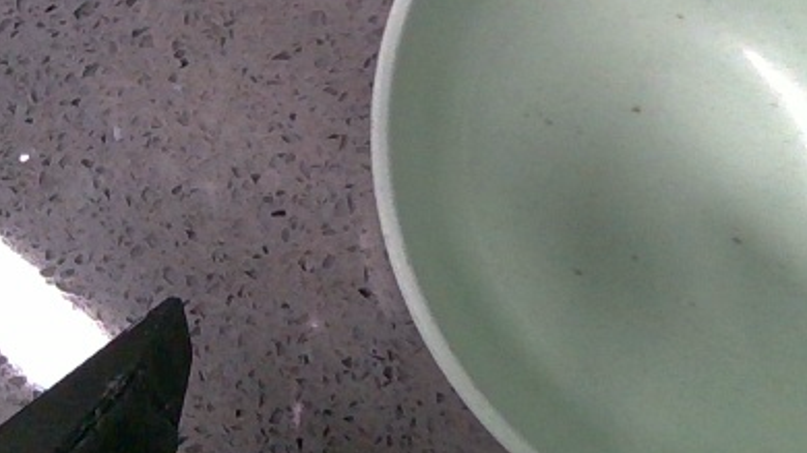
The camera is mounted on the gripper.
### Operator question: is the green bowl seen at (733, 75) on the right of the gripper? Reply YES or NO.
YES

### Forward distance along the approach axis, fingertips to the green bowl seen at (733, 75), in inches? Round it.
4 in more.

